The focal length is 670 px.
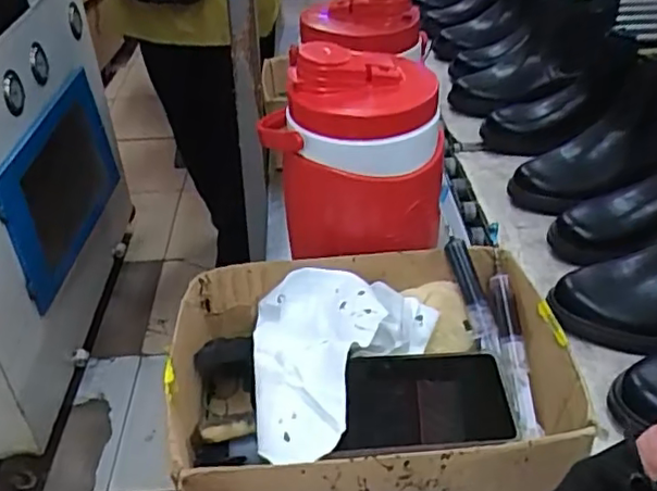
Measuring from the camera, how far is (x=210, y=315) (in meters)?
0.567

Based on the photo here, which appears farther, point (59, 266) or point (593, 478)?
point (59, 266)

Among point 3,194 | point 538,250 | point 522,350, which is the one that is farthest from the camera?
point 3,194

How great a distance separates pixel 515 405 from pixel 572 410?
0.061m

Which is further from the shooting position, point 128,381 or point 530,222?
point 128,381

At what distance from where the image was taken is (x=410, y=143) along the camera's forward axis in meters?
0.533

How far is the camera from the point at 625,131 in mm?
817

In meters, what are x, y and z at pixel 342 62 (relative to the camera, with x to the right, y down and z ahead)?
(0.011, -0.146, 0.530)

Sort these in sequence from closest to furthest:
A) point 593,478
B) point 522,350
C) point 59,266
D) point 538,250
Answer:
point 593,478 < point 522,350 < point 538,250 < point 59,266

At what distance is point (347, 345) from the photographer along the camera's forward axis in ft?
1.577

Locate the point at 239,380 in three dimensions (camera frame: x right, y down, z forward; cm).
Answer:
(-7.7, 11.8, 58.2)

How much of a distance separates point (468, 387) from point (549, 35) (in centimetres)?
71.3

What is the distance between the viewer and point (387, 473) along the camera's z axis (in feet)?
1.333

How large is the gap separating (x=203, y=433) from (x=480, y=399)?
21.9 cm

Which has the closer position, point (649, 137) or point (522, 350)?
point (522, 350)

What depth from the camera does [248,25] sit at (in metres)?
0.699

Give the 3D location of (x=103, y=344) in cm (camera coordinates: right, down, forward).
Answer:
(-56.3, 25.0, 167.2)

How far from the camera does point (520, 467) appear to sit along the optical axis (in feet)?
1.366

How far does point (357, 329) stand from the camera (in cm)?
50.6

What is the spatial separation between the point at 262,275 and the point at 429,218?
0.485ft

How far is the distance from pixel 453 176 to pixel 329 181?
0.395 meters

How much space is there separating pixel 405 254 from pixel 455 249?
0.043 metres

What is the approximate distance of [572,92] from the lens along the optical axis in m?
0.932
